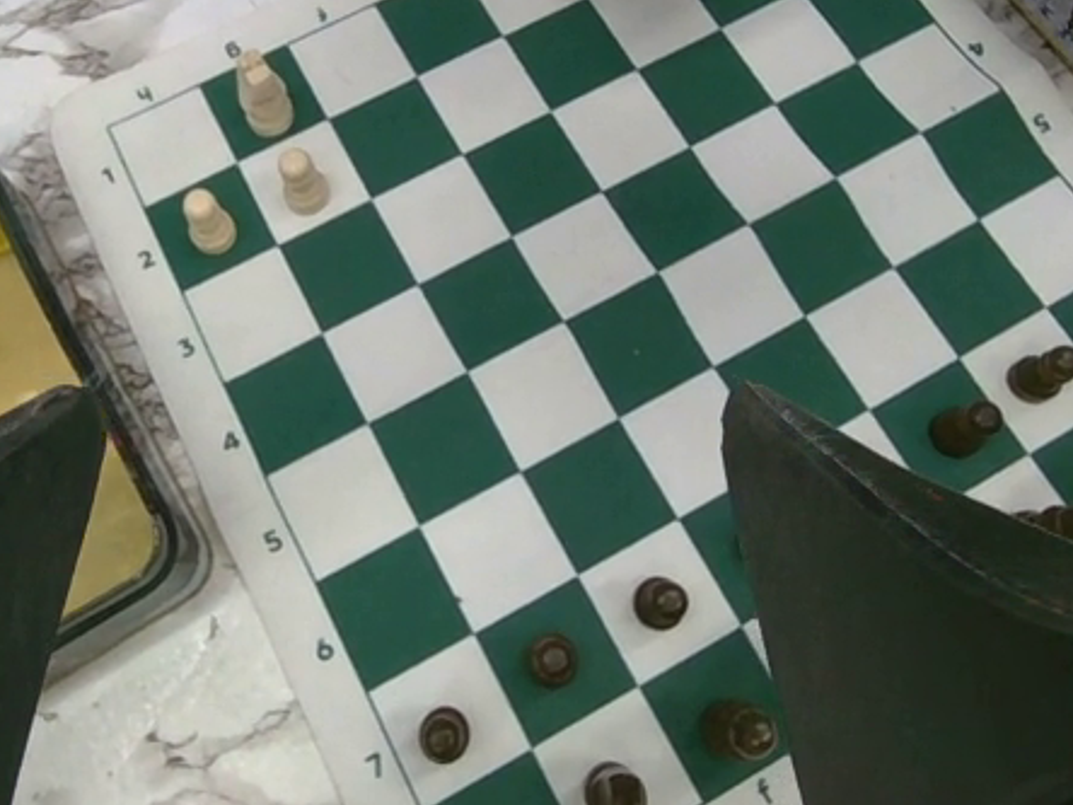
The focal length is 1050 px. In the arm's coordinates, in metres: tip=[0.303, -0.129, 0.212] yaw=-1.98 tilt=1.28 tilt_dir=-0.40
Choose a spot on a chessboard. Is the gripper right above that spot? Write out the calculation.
Chessboard: at (523, 192)
Going straight down, the gripper lands at: (450, 586)
Error right in the image ≈ 0.026 m
Error up in the image ≈ 0.136 m
Image right, in the arm's axes = (cos(yaw), sin(yaw)) = (cos(-1.98), sin(-1.98)) = (-0.398, -0.917)
Image up, in the arm's axes = (-sin(yaw), cos(yaw)) = (0.917, -0.398)
Move = error right * image right + error up * image up = 0.026 * (-0.398, -0.917) + 0.136 * (0.917, -0.398) = (0.114, -0.078) m
Goal = tip + move = (0.303, -0.129) + (0.114, -0.078) = (0.417, -0.207) m
Distance to move = sqrt(0.114^2 + (-0.078)^2) = 0.138 m
Lined up (within 0.02 m)? 0.138 >= 0.02, so no
